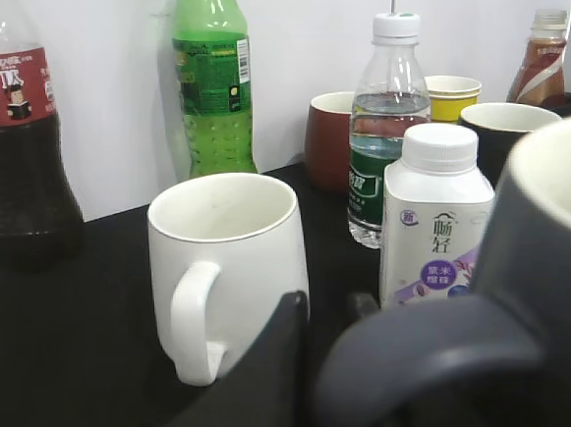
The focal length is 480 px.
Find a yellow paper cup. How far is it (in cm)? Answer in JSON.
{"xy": [453, 92], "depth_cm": 49.1}
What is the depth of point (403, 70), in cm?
33.1
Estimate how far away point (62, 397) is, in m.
0.247
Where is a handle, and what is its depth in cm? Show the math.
Position in the image: (198, 357)
Edge pixels: (192, 264), (201, 385)
Size in the image = √((201 - 192)² + (385 - 264)²) = 121 px
Actual size ≈ 5.5 cm
Distance from the camera = focal length × actual size / size in the image = 480 × 5.5 / 121 = 21.8 cm
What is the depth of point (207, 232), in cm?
30.0
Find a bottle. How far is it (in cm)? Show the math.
Position in the image: (210, 40)
Edge pixels: (179, 79), (249, 73)
Size in the image = √((249 - 179)² + (79 - 73)²) = 70 px
Actual size ≈ 5.5 cm
Distance from the camera = focal length × actual size / size in the image = 480 × 5.5 / 70 = 37.7 cm
